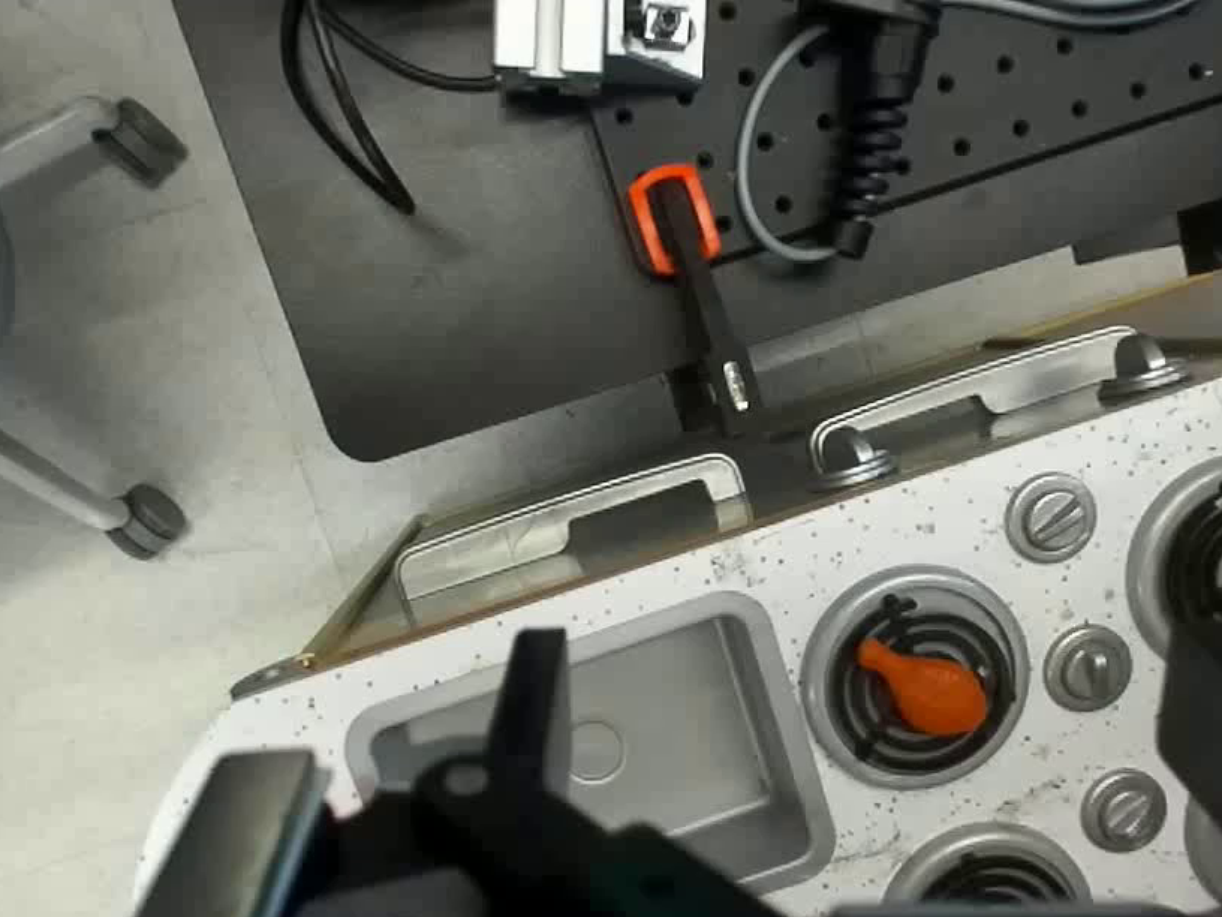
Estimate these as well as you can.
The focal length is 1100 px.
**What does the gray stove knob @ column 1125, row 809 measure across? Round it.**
0.05 meters or so.

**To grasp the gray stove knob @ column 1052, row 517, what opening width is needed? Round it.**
Something like 0.05 meters.

